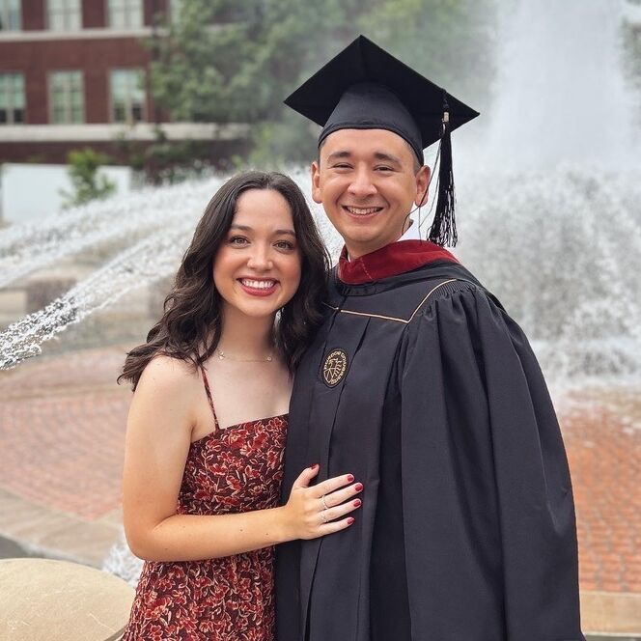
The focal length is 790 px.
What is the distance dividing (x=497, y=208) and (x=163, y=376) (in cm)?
685

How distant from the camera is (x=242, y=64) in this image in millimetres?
21031

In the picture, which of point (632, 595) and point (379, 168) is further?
point (632, 595)

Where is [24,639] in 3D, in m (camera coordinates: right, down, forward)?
(-0.73, 0.79, 1.95)

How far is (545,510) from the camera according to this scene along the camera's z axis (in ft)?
5.29

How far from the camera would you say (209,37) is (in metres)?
20.9

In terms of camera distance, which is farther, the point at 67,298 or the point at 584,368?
the point at 584,368

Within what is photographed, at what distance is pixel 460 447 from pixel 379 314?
365 millimetres

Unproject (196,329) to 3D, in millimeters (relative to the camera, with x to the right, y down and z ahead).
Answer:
(-310, 23, 1977)

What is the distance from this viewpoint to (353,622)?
5.58 ft

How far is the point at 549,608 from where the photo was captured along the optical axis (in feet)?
5.21

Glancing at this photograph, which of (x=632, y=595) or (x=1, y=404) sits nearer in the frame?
(x=632, y=595)

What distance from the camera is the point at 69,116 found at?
28062 millimetres

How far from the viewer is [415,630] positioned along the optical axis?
1607 millimetres

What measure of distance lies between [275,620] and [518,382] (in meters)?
0.86

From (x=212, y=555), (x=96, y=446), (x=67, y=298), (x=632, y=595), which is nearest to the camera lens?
(x=212, y=555)

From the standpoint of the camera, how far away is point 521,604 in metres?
1.57

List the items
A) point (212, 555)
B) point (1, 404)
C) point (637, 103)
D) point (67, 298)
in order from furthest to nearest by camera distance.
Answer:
1. point (637, 103)
2. point (1, 404)
3. point (67, 298)
4. point (212, 555)

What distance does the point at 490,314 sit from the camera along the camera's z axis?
1692 mm

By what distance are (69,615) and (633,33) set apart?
21.8 meters

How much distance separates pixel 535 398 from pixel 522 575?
37cm

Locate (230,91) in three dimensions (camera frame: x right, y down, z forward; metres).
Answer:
(-2.38, -6.04, 20.86)

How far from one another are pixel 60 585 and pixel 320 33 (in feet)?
66.9
